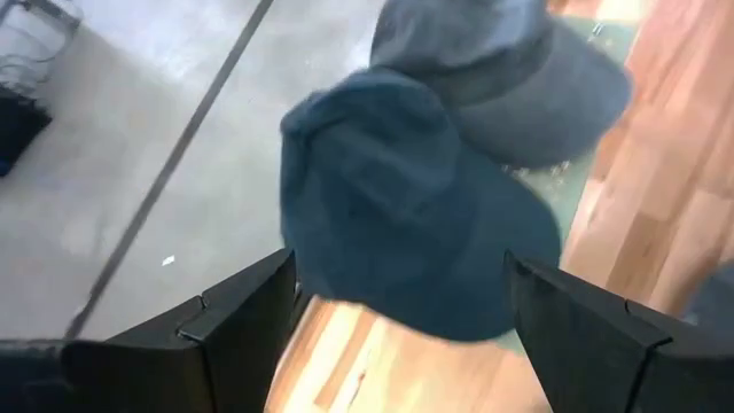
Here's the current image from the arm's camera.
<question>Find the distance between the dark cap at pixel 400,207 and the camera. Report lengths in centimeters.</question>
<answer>24.8 cm.</answer>
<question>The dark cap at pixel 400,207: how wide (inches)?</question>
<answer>9.1 in.</answer>
